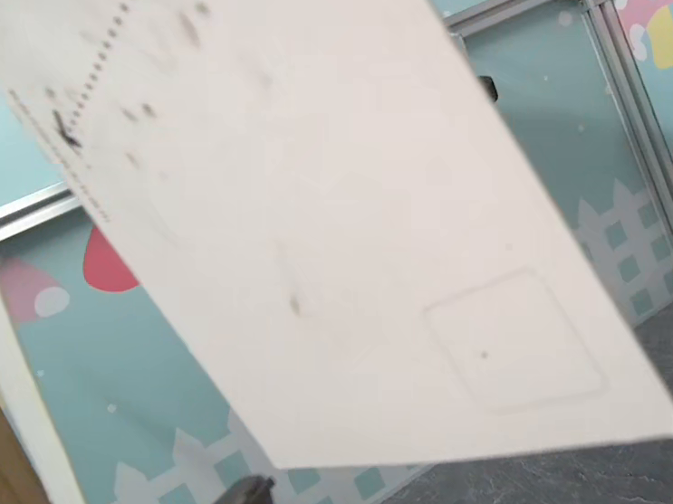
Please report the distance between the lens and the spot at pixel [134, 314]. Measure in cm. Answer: 75.4 cm
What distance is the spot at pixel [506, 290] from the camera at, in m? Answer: 0.068 m
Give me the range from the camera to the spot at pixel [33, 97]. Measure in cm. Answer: 13.3 cm
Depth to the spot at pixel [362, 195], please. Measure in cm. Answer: 7.8 cm
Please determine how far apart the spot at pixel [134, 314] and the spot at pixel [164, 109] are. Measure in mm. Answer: 681 mm
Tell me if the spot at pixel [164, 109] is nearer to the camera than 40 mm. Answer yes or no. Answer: no
